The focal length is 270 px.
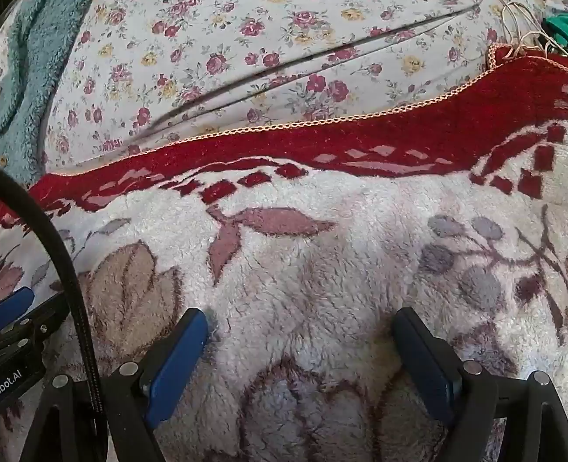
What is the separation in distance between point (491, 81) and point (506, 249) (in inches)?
8.69

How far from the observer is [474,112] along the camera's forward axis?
0.724 ft

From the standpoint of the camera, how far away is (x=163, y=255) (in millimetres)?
151

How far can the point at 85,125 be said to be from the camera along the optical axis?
0.310 meters

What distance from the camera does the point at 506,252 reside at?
126mm

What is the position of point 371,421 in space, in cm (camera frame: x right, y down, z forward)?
(3.2, 7.1, 7.9)

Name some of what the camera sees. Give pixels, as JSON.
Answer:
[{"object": "black cable", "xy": [53, 246]}]

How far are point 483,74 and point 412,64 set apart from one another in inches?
3.73

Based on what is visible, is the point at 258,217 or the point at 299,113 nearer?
the point at 258,217

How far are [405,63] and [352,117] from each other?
97mm

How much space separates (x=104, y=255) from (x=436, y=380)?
19.5 cm

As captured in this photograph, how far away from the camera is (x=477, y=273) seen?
0.382 feet

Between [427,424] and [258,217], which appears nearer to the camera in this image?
[427,424]

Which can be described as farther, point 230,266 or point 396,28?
point 396,28

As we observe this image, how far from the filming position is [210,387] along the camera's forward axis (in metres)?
0.092

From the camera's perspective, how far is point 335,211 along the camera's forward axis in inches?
6.36

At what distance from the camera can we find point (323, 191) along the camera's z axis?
7.13 inches

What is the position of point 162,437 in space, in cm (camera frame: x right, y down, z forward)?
(-5.0, 8.1, 7.5)
